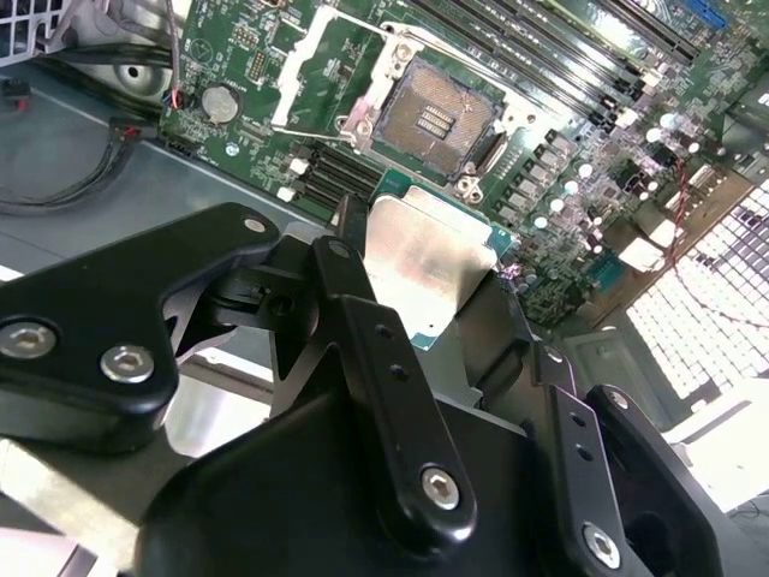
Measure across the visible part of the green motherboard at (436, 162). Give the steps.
Actual size ~ 29.8 cm
Edges: (208, 162), (704, 162)
Size in pixels = 704 - 208 = 496 px
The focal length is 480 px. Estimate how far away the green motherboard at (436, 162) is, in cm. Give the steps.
Depth = focal length * actual size / size in pixels = 480 * 29.8 / 496 = 28.8 cm
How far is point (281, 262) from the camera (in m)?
0.106
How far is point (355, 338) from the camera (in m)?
0.082
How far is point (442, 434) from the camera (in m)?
0.071
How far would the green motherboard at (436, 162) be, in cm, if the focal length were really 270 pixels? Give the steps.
Depth = focal length * actual size / size in pixels = 270 * 29.8 / 496 = 16.2 cm
